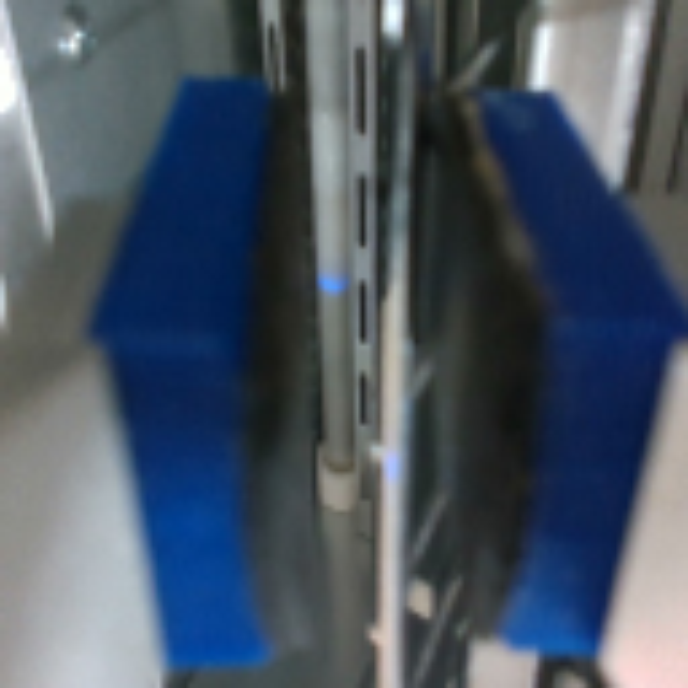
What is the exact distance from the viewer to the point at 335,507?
21.3 centimetres
